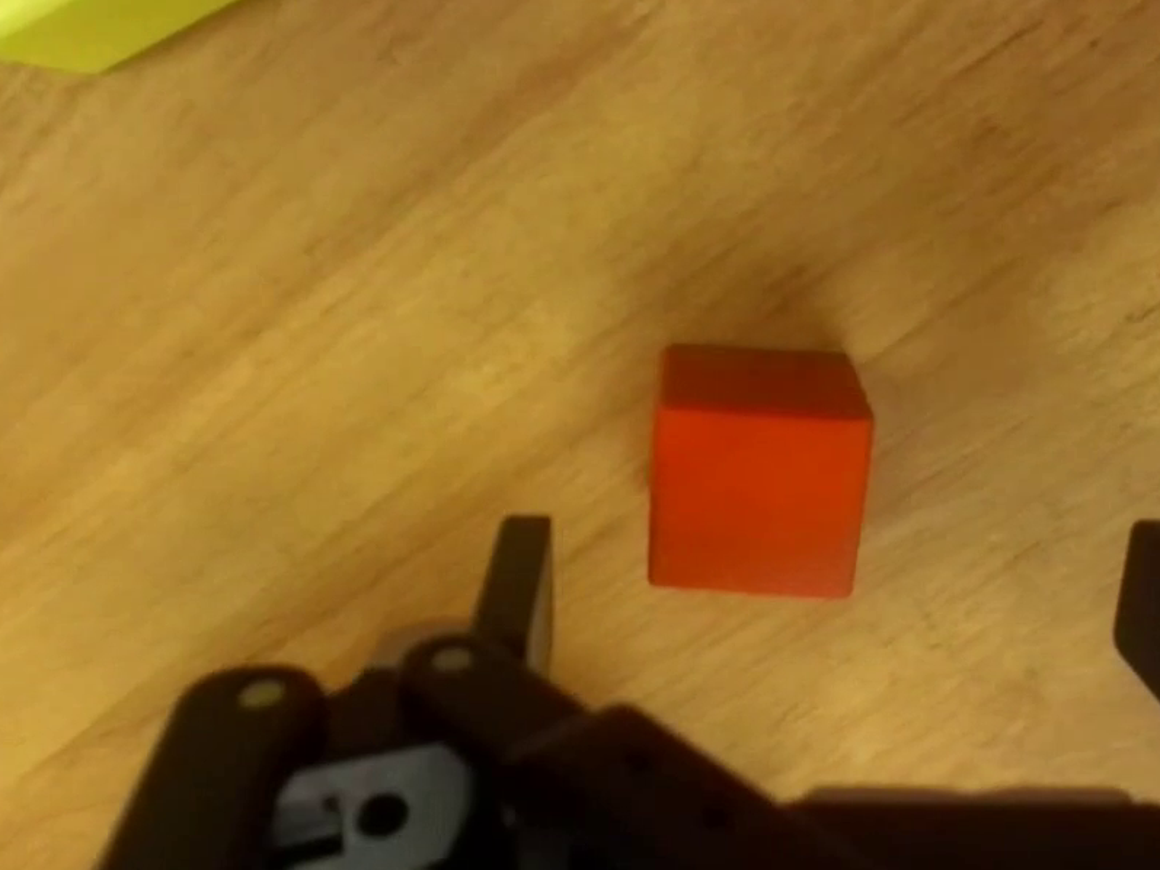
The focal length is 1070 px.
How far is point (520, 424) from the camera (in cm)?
19.2
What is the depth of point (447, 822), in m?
0.116
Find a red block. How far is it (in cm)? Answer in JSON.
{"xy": [764, 410], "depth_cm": 16.0}
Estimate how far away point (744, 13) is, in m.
0.163
